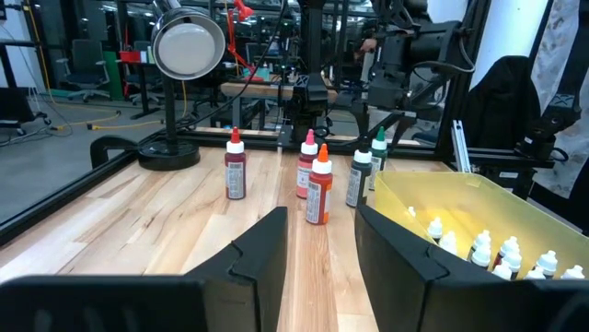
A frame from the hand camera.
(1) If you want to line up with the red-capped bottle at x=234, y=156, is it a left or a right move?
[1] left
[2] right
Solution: 1
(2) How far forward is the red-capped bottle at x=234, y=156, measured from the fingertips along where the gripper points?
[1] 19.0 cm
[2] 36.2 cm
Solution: 2
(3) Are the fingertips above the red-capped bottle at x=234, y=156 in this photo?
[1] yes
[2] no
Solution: 2
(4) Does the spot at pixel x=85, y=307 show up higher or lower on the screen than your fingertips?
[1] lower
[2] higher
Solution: 1
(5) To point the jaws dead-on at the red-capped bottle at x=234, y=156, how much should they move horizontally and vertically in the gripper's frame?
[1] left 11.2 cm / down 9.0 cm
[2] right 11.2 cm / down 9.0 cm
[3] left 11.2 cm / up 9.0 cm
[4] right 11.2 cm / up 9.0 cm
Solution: 1
